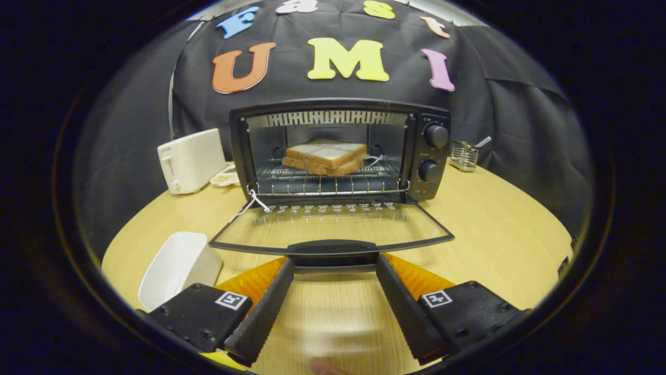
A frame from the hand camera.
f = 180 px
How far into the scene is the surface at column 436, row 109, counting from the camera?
In this image, the depth of the surface at column 436, row 109 is roughly 20.6 centimetres.

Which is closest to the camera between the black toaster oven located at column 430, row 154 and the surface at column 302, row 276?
From the camera's viewpoint, the closer of the black toaster oven located at column 430, row 154 and the surface at column 302, row 276 is the surface at column 302, row 276.

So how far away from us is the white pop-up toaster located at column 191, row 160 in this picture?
In this image, the depth of the white pop-up toaster located at column 191, row 160 is roughly 33.6 centimetres.

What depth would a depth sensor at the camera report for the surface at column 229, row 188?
The surface at column 229, row 188 lies at roughly 40.2 centimetres from the camera.

